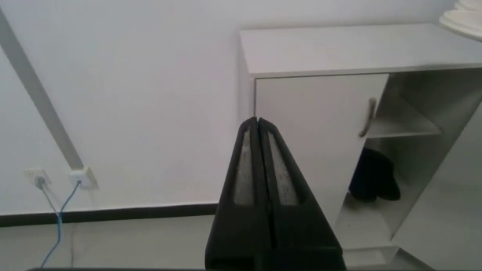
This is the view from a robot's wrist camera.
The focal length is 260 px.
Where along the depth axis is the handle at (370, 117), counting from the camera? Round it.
58 centimetres

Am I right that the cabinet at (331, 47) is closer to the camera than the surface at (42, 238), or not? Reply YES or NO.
YES

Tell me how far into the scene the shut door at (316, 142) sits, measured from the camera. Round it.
61 centimetres

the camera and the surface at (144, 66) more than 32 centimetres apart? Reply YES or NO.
YES

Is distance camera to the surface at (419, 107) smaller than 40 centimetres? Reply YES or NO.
NO

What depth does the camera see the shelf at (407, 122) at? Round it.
77 centimetres

